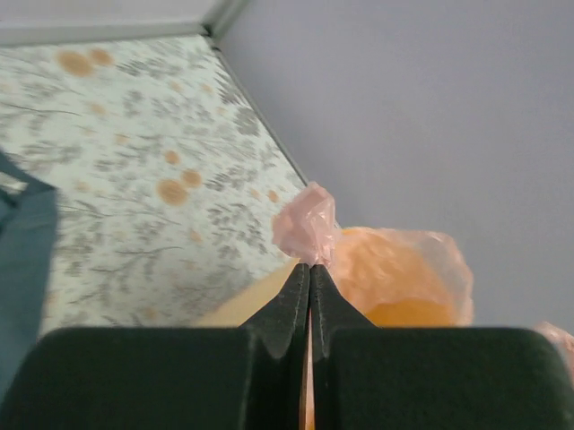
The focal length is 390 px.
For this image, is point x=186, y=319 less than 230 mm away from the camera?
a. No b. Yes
a
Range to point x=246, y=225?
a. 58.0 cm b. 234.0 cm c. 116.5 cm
a
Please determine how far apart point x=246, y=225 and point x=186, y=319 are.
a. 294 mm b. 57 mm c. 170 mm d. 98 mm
c
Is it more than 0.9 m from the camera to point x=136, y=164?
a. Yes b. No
b
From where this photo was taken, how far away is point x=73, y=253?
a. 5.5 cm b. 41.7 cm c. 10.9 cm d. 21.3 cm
b
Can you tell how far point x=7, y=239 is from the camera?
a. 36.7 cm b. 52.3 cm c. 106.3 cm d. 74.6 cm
a
